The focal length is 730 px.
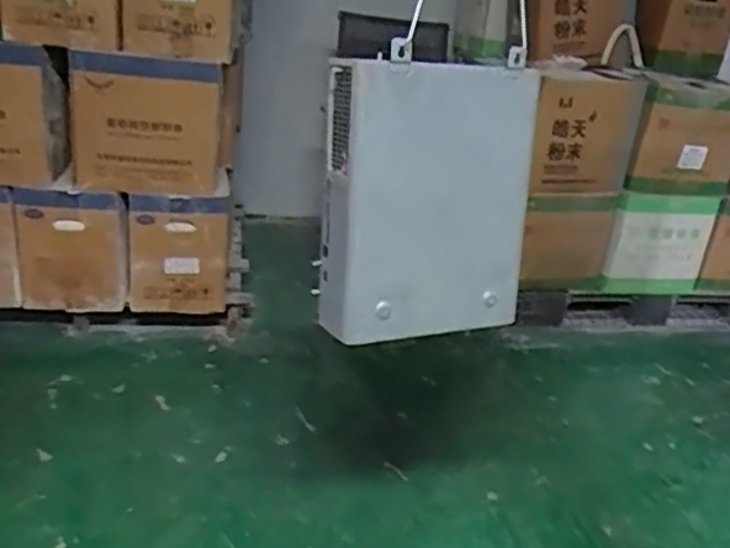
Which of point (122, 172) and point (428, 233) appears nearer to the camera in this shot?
point (428, 233)

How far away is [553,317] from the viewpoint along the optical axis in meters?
2.554

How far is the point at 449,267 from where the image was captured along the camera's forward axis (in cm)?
112.7

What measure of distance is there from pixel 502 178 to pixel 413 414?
3.481 ft

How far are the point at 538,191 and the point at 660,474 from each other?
3.137 feet

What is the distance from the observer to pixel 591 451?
1.969 meters

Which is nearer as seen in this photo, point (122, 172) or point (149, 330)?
point (122, 172)

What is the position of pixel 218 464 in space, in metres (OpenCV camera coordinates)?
(-0.360, 0.469, 1.786)

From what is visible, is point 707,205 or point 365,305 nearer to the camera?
point 365,305

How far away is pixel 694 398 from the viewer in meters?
2.305

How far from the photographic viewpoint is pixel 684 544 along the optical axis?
1.667 meters

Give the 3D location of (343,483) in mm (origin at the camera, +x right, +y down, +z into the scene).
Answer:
(-50, 487, 1691)

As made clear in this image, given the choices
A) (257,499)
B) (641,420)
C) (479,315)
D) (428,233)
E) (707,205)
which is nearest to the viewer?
(428,233)

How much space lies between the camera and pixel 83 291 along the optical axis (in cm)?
215.4

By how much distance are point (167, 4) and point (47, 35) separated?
14.02 inches

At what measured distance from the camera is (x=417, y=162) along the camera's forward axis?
103.8 centimetres

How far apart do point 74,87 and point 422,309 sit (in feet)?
4.035

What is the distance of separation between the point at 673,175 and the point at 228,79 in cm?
151.7

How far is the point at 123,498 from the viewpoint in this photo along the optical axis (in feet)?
5.242

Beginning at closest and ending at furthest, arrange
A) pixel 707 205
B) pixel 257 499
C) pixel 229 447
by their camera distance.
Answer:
pixel 257 499 → pixel 229 447 → pixel 707 205

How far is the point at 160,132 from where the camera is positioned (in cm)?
192.7

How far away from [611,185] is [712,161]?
0.370 metres

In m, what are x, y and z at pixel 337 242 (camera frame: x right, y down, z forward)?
(-0.043, -0.048, 1.116)
